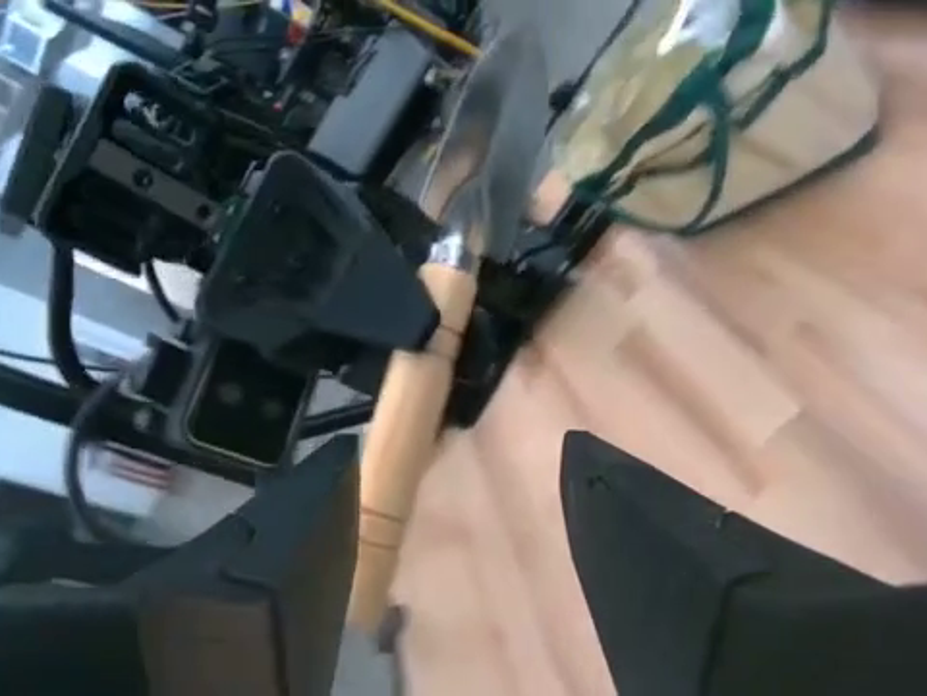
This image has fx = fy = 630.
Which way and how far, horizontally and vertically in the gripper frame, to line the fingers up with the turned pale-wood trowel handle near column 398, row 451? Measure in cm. left by 1.2 cm and down by 2.0 cm
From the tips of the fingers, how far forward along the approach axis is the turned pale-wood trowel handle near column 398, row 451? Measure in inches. about 1.5 in
